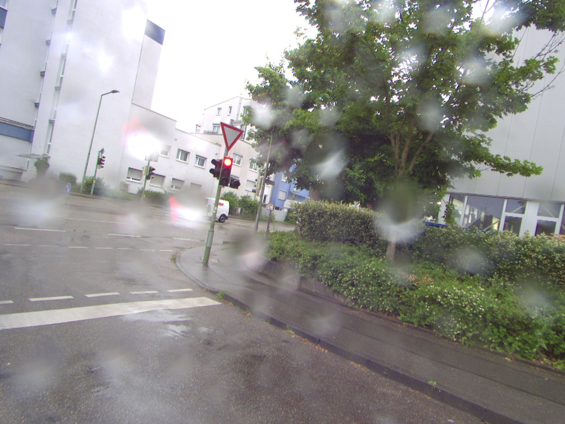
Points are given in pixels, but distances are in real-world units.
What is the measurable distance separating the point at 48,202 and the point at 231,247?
12620mm

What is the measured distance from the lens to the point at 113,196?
3183 centimetres

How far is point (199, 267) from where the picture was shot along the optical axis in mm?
9612

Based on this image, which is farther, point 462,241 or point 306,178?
point 306,178

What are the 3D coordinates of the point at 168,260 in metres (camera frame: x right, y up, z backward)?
(-3.31, -1.38, -10.27)

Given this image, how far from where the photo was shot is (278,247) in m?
9.33

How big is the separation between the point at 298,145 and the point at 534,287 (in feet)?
35.2

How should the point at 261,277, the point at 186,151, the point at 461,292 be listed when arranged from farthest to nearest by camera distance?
1. the point at 186,151
2. the point at 261,277
3. the point at 461,292

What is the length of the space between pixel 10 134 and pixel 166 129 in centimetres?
1336

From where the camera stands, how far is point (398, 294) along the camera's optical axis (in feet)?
20.4

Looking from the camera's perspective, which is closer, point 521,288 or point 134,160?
point 521,288

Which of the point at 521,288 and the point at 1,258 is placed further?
the point at 1,258

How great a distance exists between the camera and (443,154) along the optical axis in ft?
24.1

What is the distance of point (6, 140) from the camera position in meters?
31.9

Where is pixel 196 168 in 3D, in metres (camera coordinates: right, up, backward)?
(-10.26, 5.06, -42.47)

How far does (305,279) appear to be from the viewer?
7886mm

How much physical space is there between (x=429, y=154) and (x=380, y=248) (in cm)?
238

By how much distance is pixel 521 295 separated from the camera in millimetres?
6402

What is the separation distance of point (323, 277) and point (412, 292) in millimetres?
1986

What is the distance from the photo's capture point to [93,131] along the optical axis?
3235 centimetres

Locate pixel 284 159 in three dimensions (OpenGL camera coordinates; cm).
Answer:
(12, 254, -1762)

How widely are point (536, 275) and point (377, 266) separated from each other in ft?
9.28

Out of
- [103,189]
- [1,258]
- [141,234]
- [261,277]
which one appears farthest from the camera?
[103,189]
